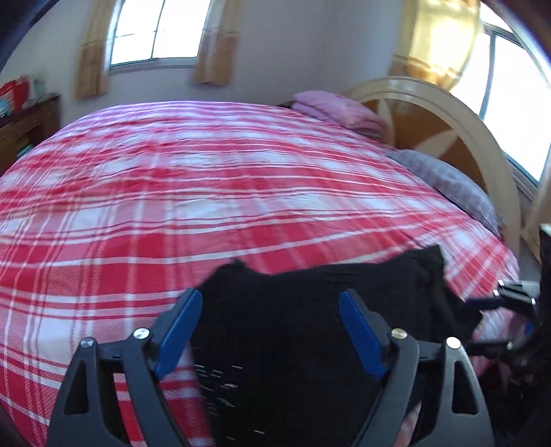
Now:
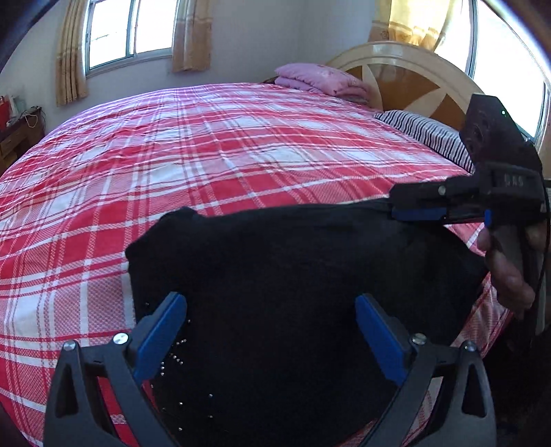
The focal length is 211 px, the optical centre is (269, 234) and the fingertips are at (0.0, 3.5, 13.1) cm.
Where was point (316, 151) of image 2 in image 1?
[339, 198]
